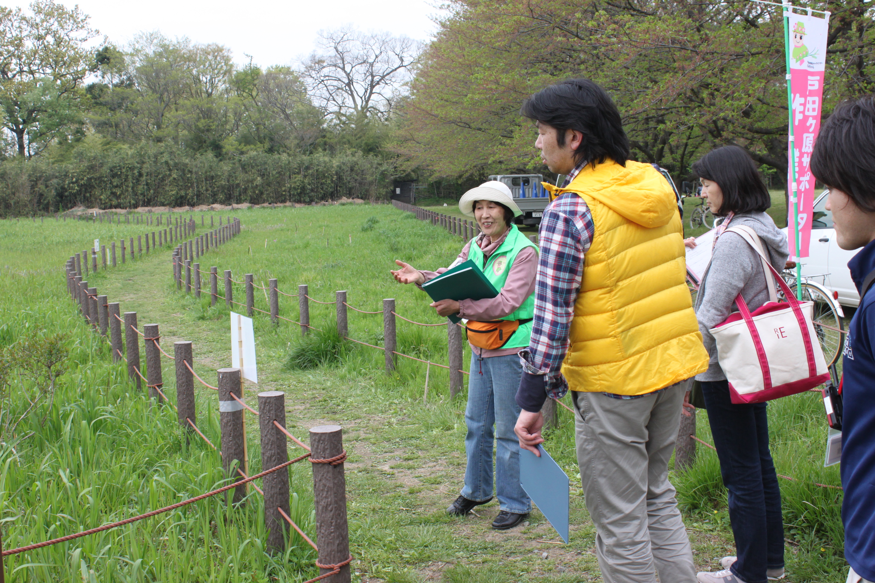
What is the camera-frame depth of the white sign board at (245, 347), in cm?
331.6
